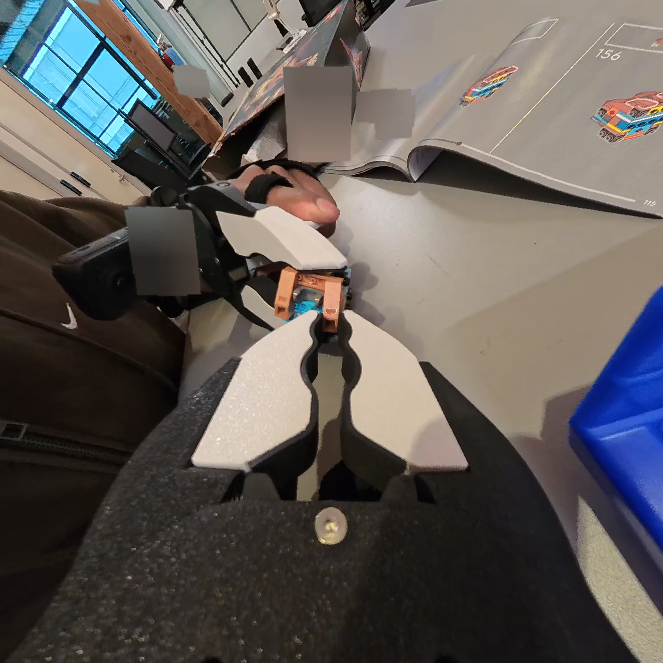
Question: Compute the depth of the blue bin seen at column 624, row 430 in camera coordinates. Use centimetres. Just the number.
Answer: 7.3

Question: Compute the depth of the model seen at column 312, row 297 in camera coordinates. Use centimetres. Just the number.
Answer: 14.6

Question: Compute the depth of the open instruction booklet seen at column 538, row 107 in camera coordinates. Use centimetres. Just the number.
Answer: 18.0

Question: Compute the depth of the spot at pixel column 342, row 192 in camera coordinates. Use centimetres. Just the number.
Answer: 32.3

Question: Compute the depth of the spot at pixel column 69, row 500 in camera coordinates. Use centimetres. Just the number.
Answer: 18.6

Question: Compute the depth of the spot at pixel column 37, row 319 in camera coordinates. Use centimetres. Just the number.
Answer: 21.0

